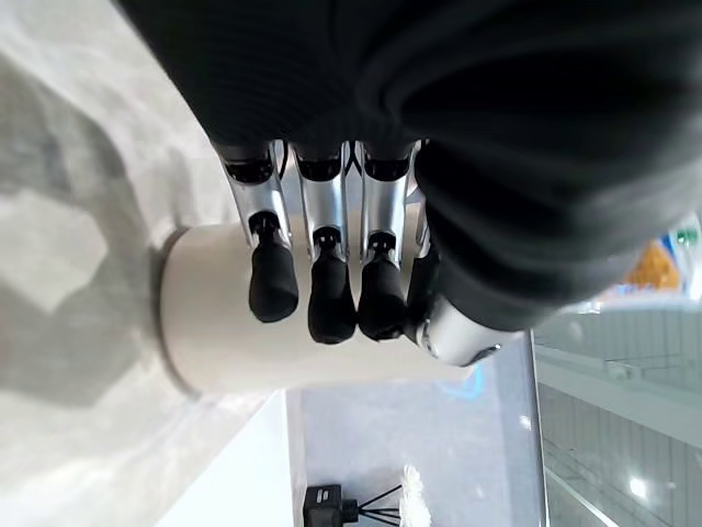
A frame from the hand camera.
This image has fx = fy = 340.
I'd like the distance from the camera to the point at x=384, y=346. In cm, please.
Roughly 14.3 centimeters.
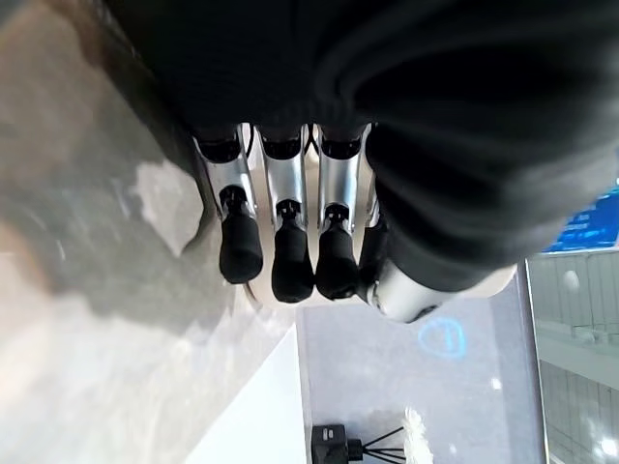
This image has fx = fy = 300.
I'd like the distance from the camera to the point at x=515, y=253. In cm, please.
Roughly 6.5 centimeters.
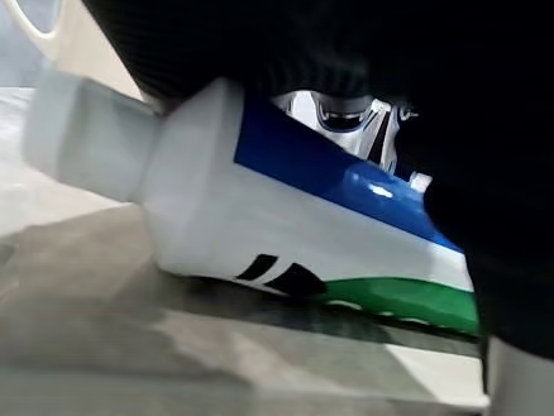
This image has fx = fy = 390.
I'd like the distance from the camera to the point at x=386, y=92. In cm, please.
Roughly 5.5 centimeters.
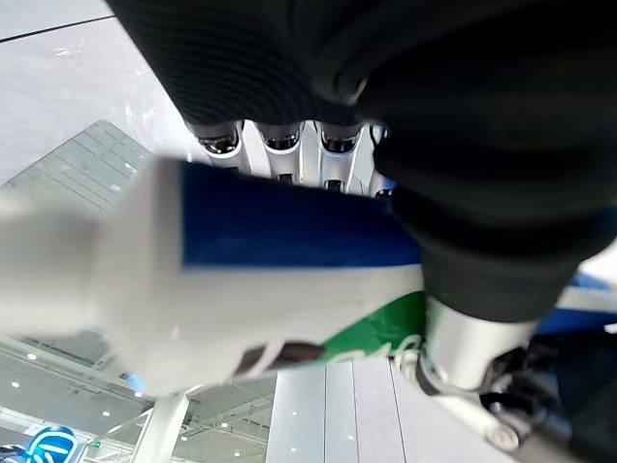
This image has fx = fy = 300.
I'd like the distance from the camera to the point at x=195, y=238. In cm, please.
Roughly 7.7 centimeters.
